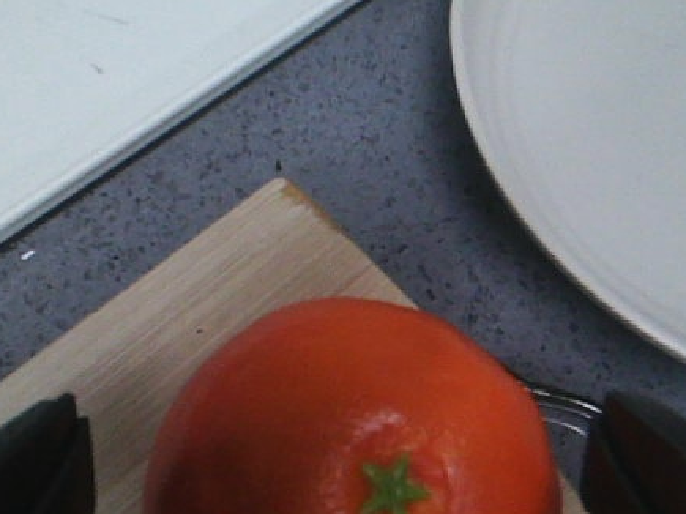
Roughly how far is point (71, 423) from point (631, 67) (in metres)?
0.189

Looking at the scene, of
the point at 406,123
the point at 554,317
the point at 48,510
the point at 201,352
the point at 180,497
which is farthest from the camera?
the point at 406,123

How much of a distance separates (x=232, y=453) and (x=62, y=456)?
25 mm

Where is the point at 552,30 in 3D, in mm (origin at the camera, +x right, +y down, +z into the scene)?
(62, -67, 230)

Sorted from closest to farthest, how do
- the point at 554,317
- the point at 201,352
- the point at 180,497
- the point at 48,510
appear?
the point at 48,510
the point at 180,497
the point at 201,352
the point at 554,317

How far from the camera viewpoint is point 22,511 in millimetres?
90

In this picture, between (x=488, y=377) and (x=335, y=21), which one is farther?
(x=335, y=21)

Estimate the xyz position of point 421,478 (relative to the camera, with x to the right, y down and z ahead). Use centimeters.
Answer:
(1.1, 3.1, 10.8)

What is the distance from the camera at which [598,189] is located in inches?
8.33

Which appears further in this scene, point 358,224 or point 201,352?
point 358,224

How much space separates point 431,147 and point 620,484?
5.27 inches

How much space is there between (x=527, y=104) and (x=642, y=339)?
0.072m

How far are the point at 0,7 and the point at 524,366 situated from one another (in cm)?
18.0

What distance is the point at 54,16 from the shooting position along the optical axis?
22.7 cm

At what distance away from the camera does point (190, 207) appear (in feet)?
0.680

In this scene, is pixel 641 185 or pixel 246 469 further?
pixel 641 185

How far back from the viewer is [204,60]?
0.217m

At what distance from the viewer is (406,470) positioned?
0.355ft

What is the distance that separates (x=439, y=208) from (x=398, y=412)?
105 millimetres

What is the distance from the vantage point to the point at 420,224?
208 millimetres

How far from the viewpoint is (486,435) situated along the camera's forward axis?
0.114 m

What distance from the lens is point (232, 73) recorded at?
8.32 inches

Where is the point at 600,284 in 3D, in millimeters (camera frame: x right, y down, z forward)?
(58, 6, 176)
